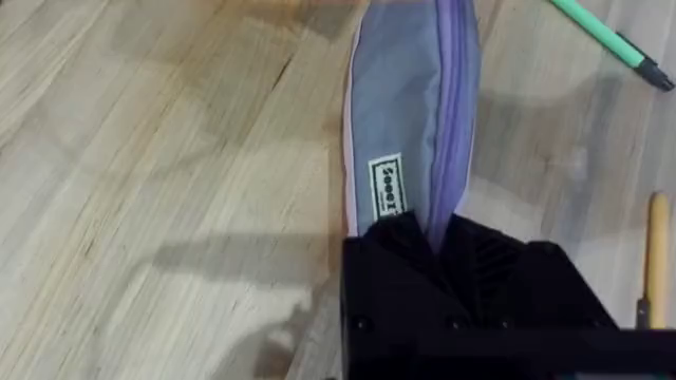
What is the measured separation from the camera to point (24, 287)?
234 mm

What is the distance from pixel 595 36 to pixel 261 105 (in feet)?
0.927

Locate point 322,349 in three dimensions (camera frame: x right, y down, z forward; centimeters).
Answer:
(-0.8, 9.9, 24.4)

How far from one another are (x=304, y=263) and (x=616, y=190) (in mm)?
242

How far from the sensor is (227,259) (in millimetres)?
251

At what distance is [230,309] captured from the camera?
0.244 m

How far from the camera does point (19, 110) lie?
0.259 metres

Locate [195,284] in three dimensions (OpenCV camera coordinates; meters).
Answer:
(-0.089, 0.058, 0.245)

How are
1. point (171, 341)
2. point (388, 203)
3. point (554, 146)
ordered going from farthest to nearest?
point (554, 146) → point (171, 341) → point (388, 203)

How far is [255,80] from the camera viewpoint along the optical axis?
282 millimetres

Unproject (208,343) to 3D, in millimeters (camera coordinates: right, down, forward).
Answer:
(-78, 92, 238)

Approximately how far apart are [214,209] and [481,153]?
0.196 metres

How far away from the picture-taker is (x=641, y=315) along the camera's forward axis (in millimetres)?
270

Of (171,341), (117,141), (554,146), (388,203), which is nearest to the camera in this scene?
(388,203)

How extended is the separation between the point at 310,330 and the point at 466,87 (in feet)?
0.563

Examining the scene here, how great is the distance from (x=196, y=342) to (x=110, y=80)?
0.621 feet

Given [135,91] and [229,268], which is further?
[135,91]

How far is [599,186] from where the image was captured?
0.292m

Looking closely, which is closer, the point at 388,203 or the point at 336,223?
the point at 388,203

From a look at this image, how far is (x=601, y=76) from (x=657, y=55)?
0.060m

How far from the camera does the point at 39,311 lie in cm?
23.2

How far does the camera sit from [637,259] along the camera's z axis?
28.1 centimetres

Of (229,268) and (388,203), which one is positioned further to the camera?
(229,268)
